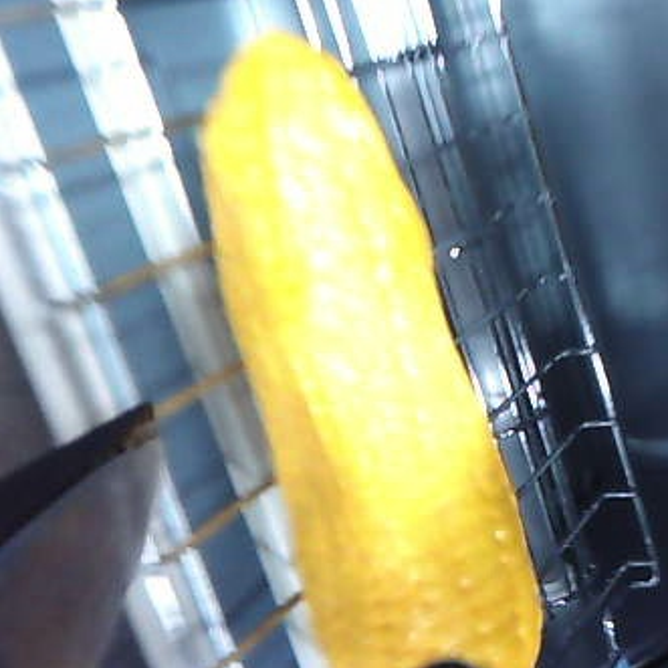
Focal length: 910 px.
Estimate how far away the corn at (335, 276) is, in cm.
17.2
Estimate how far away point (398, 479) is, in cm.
16.7
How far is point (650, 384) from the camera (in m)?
0.324
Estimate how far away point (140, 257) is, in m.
0.207
